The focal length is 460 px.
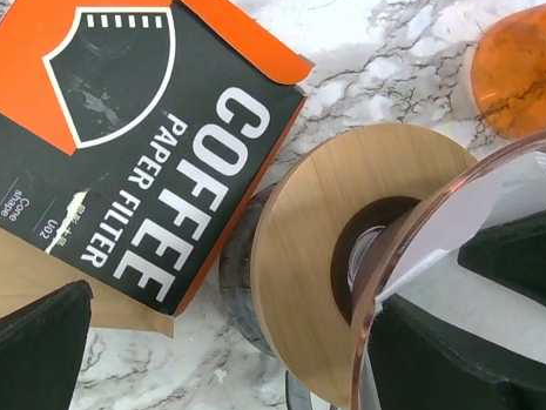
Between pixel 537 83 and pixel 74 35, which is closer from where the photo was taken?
pixel 74 35

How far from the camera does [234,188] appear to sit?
227 mm

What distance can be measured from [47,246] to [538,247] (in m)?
0.184

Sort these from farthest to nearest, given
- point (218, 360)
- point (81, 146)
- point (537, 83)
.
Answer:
point (537, 83), point (218, 360), point (81, 146)

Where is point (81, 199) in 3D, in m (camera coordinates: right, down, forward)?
(-0.085, -0.003, 0.199)

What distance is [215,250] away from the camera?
0.750 ft

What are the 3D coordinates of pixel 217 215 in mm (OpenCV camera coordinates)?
(-27, 5, 224)

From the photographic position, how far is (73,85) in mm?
201

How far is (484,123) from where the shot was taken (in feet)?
1.109

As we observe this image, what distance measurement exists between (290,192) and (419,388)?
0.301 feet

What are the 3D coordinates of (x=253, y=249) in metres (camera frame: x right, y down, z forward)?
(-0.008, 0.017, 0.176)

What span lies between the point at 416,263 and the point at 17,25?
19.4 cm

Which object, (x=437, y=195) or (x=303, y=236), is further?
(x=303, y=236)

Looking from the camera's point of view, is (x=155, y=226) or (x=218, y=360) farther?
(x=218, y=360)

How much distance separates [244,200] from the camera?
23.1 cm

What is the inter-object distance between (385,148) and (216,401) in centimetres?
18.2

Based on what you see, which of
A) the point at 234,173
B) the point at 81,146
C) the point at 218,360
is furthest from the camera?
the point at 218,360

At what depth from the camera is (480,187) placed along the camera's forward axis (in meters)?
0.099

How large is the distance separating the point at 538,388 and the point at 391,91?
273 millimetres

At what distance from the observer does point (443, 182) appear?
198 mm

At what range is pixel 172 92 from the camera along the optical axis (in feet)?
0.709

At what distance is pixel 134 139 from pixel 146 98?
0.020 m

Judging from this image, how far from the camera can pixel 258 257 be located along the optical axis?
17.2cm
